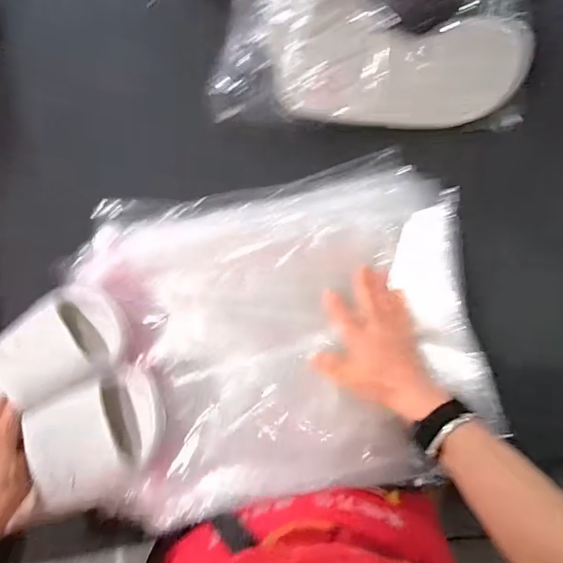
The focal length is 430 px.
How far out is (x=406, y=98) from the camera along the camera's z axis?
19.15 inches

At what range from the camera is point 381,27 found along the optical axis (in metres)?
0.448

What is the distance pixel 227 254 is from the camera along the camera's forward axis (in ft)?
1.609

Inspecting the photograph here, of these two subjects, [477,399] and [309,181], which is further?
[309,181]

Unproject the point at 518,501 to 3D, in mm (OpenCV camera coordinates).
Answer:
(173, 161, 322)

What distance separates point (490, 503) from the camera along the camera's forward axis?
338 millimetres

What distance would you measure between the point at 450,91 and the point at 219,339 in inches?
15.14

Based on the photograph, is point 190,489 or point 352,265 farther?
point 352,265

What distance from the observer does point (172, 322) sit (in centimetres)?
47.5

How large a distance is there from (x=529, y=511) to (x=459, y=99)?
0.412m

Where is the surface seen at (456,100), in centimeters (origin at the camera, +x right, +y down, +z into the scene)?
(20.1, -20.8, 48.8)

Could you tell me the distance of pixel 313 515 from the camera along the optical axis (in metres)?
0.407

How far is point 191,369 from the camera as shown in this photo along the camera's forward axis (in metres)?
0.471

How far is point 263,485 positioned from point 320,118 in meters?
0.416

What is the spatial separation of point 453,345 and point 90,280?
0.401m

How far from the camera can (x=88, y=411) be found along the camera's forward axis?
0.411 m

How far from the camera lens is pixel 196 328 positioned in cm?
48.0

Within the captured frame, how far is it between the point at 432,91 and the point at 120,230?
1.265 ft

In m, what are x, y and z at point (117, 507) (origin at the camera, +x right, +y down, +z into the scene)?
(-0.160, 0.221, 0.423)

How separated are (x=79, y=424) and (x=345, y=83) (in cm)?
45.3

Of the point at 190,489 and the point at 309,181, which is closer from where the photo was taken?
the point at 190,489
